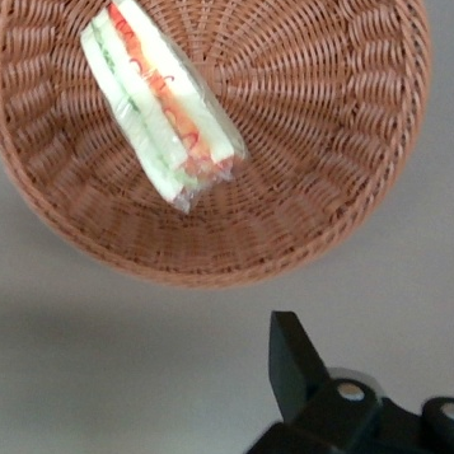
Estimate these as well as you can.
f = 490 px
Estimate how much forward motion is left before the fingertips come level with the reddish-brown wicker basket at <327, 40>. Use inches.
I'd say 8.1 in.
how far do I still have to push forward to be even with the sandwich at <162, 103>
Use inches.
I'd say 5.1 in.
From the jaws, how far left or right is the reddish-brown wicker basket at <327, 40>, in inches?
It's 5.1 in right.
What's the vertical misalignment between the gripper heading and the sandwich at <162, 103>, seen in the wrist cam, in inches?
I'd say 2.5 in up.
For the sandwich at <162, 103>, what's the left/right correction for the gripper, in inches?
It's 0.4 in right.
